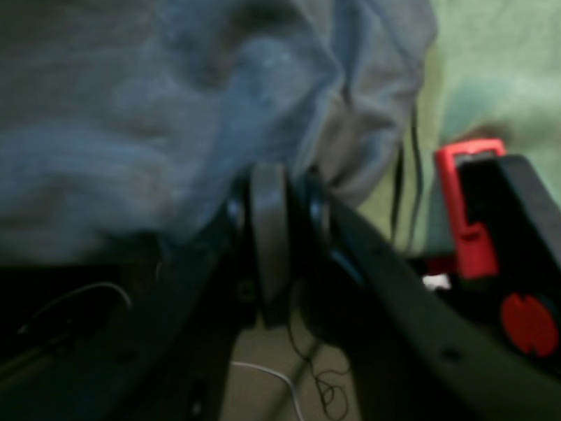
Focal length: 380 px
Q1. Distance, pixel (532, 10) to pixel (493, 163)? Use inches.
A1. approx. 3.6 in

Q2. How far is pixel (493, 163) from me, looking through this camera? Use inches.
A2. approx. 5.5 in

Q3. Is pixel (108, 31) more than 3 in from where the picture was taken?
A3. yes

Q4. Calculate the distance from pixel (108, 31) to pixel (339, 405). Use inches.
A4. approx. 37.9 in

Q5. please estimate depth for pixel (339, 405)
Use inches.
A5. approx. 35.6 in

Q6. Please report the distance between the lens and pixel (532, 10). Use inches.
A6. approx. 6.9 in

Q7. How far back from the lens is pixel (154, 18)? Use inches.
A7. approx. 5.1 in

